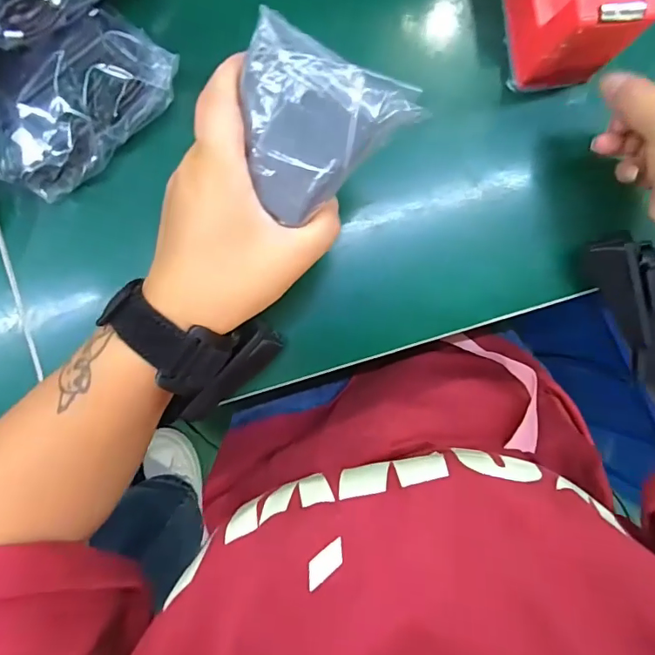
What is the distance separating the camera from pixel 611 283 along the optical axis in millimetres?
294

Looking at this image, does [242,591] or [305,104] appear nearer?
[305,104]

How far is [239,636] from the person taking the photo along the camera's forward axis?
0.204 meters

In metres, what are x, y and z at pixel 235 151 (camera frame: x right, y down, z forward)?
(-0.040, -0.079, 0.209)

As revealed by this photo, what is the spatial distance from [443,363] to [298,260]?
225mm

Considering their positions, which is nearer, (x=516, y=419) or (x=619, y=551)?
(x=619, y=551)

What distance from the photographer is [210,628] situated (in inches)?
8.25

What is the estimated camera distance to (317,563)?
22.5cm

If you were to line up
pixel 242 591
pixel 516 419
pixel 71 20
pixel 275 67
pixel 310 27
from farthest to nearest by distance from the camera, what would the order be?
1. pixel 310 27
2. pixel 516 419
3. pixel 71 20
4. pixel 242 591
5. pixel 275 67

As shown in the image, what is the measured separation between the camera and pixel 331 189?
21.8 centimetres

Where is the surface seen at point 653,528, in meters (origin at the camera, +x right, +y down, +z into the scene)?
(0.176, 0.106, 0.262)

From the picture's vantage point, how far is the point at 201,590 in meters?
0.228

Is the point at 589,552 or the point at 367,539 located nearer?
the point at 589,552

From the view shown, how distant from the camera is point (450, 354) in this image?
0.425 meters

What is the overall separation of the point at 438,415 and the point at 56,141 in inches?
12.45

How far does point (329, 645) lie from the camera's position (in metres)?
0.195

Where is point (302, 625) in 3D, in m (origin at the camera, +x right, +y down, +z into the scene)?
(-0.009, 0.118, 0.204)

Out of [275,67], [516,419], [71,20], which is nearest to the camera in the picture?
[275,67]

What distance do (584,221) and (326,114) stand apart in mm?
252

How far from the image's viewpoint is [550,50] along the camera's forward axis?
0.883 ft

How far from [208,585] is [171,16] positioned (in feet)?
1.332

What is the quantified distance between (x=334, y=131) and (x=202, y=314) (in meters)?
0.103

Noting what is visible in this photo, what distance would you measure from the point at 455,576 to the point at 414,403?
0.196 meters
